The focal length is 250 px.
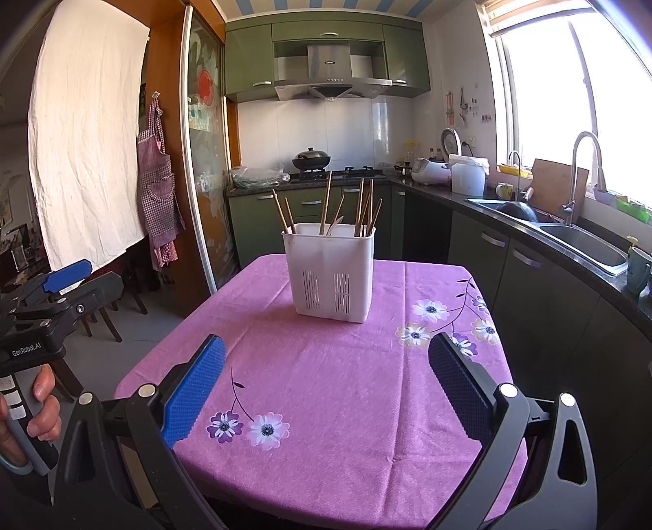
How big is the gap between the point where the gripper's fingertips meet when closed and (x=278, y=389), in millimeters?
226

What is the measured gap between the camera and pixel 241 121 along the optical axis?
1.988 metres

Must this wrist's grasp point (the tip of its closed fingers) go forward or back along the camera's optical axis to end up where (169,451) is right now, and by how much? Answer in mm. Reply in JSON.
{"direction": "back", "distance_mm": 86}

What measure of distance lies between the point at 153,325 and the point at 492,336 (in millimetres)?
2016

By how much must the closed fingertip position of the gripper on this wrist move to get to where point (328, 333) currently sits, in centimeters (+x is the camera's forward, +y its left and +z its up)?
(27.9, -0.6, -7.1)

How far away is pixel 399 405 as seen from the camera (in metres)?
0.269

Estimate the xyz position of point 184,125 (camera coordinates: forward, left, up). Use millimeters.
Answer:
(1033, 744, 767)

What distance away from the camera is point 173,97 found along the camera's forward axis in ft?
3.194

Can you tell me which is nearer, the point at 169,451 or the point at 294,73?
the point at 169,451

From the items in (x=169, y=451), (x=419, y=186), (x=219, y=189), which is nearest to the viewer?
(x=169, y=451)

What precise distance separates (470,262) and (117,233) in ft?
5.406

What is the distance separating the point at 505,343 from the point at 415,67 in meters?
2.183

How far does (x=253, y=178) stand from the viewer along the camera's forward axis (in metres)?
1.831

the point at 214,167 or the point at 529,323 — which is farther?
the point at 214,167

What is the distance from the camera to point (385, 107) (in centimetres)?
203.7

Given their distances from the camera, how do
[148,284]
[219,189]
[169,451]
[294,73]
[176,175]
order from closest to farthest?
1. [169,451]
2. [176,175]
3. [219,189]
4. [294,73]
5. [148,284]

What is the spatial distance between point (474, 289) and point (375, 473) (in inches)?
17.47

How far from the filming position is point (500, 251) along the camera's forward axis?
730mm

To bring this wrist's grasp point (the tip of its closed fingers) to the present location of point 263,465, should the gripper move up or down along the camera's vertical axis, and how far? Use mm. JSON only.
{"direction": "down", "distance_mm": 175}

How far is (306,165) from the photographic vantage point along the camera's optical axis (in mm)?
1901

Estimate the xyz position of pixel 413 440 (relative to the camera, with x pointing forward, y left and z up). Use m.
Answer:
(0.221, -0.101, -0.192)

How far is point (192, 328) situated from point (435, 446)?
0.445 meters

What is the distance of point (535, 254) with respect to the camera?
1.806 feet

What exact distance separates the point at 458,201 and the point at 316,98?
174.0cm

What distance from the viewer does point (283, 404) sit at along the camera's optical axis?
283 mm

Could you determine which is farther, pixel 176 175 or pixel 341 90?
pixel 341 90

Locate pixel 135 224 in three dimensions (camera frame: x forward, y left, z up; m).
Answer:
(1.088, 1.042, 0.249)
